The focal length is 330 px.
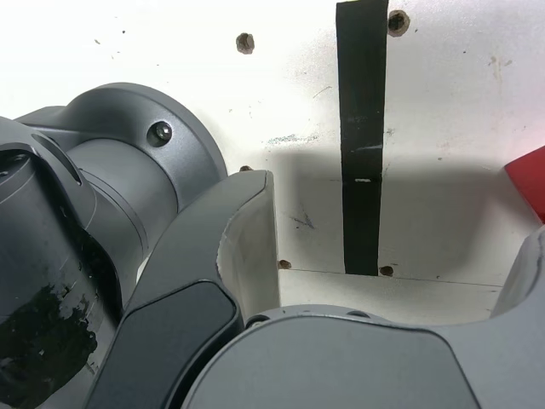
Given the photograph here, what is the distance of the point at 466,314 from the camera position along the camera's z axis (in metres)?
0.208

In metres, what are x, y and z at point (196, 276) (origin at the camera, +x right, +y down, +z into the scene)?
(-0.017, 0.016, 0.075)

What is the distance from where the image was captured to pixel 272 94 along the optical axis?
0.521 ft

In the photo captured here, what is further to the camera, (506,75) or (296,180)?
(296,180)

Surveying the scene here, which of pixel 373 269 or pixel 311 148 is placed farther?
pixel 373 269

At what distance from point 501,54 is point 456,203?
0.070 meters

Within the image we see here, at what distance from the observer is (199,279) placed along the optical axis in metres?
0.075

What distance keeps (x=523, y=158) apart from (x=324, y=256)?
113 mm

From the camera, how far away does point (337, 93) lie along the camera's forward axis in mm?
152

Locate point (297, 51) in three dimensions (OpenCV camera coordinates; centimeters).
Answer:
(1.2, -6.7, 14.6)

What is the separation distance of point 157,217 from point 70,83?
0.305 feet

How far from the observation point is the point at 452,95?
141 mm

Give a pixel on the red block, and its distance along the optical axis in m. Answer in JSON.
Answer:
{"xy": [530, 179], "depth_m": 0.141}

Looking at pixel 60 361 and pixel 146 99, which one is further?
pixel 146 99

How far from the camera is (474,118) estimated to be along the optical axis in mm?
144

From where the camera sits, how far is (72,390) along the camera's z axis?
0.119 m

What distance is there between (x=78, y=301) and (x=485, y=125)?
179 millimetres

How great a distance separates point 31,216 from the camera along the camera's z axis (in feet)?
0.331
